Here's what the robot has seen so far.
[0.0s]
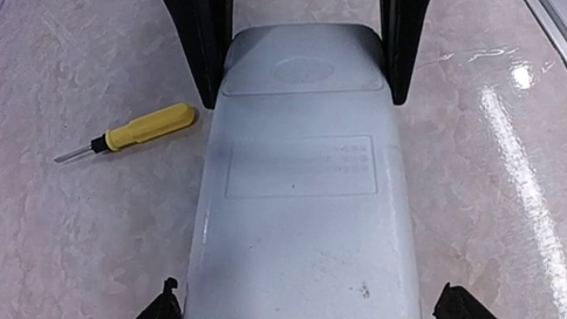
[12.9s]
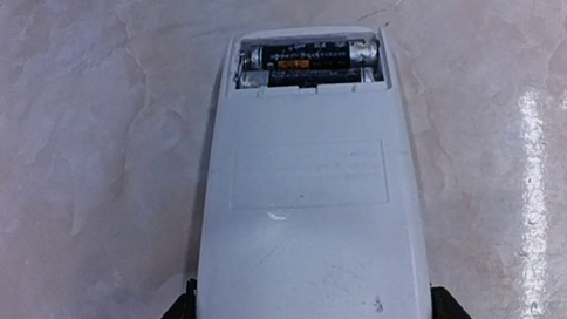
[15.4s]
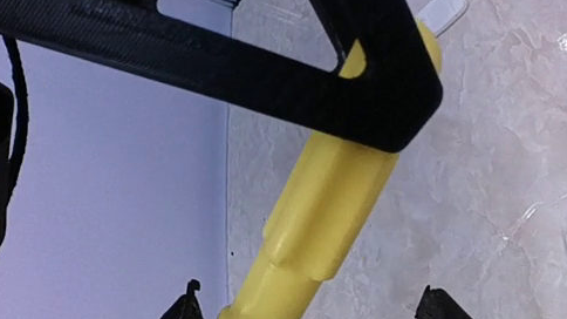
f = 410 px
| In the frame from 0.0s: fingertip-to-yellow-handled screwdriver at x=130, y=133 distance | 26.8 centimeters |
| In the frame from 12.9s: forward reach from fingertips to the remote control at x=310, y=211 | 1.3 centimeters |
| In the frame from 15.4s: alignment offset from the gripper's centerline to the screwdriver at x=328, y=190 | 0.3 centimeters to the right, then 3.8 centimeters up |
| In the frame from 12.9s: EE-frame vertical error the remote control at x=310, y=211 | 2.3 centimeters up |
